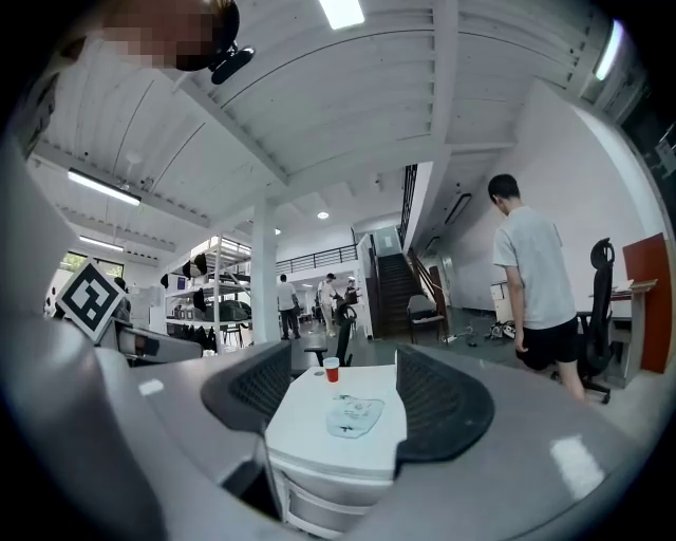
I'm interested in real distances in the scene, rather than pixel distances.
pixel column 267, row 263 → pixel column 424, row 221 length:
3.274 m
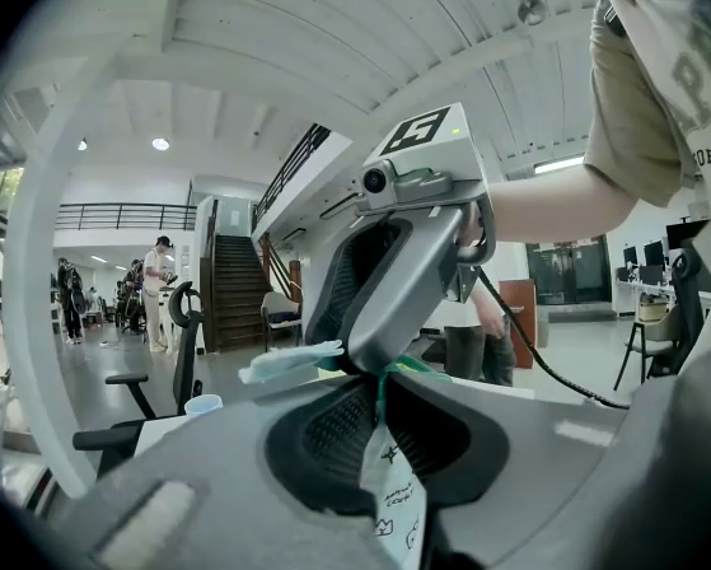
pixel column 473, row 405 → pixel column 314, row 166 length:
3.054 m
